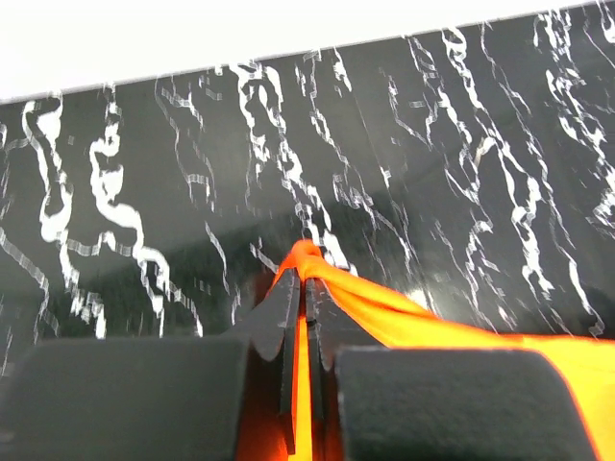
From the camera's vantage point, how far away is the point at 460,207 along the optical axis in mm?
346

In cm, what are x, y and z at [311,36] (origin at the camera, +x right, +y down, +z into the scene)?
(0.3, -17.8, 33.4)

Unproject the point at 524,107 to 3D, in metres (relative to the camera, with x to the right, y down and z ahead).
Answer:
(0.224, -0.132, 0.386)

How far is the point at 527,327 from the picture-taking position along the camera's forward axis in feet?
1.11

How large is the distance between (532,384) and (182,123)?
0.31m

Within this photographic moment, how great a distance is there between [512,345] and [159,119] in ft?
1.16

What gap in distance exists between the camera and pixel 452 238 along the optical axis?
338mm

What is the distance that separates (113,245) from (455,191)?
29.3 centimetres

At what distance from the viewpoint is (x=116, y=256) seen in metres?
0.27

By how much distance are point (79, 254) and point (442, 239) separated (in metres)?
0.29

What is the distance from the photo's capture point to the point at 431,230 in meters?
0.34

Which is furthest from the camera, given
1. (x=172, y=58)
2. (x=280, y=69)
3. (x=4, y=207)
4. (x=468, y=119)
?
(x=468, y=119)

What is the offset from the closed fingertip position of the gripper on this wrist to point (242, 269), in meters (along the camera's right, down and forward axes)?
(-0.049, 0.008, 0.141)

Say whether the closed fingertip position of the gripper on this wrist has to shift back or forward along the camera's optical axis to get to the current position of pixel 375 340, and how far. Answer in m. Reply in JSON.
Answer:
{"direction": "back", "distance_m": 0.066}

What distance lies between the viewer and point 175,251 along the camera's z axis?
281 millimetres

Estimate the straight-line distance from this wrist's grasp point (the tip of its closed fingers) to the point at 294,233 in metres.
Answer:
0.16

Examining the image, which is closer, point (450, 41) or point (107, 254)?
point (107, 254)

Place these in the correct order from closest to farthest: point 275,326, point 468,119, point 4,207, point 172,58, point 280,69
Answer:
point 275,326, point 4,207, point 172,58, point 280,69, point 468,119

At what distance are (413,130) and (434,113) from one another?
31 millimetres

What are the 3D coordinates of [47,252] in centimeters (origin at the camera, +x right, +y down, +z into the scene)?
(-18.4, 1.3, 26.1)

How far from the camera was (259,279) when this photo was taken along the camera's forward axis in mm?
292

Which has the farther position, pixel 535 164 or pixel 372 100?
pixel 535 164

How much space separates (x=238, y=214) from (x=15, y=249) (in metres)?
0.15

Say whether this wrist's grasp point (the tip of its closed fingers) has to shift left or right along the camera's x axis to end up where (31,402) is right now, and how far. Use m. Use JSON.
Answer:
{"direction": "left", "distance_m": 0.022}

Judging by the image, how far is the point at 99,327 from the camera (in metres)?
0.26

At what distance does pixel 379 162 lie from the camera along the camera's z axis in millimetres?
334

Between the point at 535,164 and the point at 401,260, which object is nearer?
the point at 401,260
